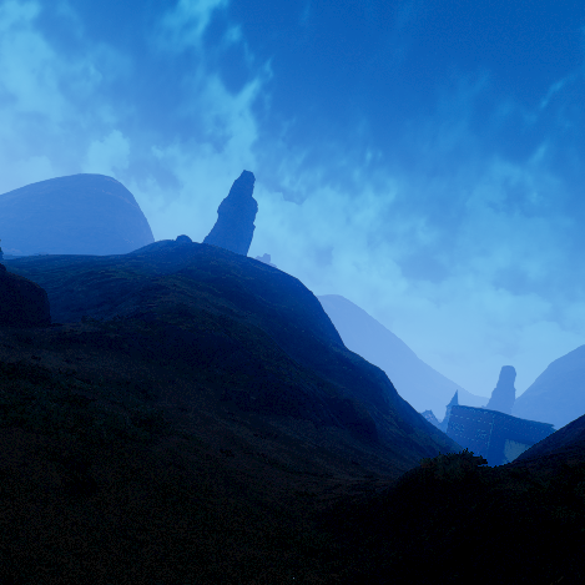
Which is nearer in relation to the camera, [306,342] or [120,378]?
[120,378]

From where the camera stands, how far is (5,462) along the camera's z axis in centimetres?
628

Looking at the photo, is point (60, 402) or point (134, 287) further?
point (134, 287)

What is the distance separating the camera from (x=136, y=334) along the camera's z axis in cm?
2716

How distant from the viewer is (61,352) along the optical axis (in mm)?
21411

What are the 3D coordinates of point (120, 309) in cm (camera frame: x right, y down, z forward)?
(-1616, 166, 3615)

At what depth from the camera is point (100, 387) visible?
15.5 metres

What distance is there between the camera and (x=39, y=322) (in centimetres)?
2496

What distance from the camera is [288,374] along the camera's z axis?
3556 cm

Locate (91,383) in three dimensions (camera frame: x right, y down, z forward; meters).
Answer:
(-8.22, 3.73, 15.77)

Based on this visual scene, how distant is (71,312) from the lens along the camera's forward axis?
4300 centimetres

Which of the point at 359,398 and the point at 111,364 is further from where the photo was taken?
the point at 359,398

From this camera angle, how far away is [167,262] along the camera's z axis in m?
72.7

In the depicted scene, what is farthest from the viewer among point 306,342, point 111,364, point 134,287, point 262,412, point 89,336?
point 306,342

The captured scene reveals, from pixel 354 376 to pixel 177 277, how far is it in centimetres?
2881

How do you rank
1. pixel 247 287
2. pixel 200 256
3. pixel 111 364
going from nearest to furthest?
pixel 111 364 → pixel 247 287 → pixel 200 256

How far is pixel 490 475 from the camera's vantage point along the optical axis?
25.2 ft

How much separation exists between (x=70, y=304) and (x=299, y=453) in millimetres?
37104

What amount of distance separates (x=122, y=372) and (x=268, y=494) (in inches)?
548

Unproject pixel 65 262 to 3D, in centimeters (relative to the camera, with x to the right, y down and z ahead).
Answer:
(-3850, -502, 6413)

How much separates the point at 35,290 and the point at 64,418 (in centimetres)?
1925

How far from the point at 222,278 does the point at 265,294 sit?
9108mm

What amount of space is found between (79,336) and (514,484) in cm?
2415
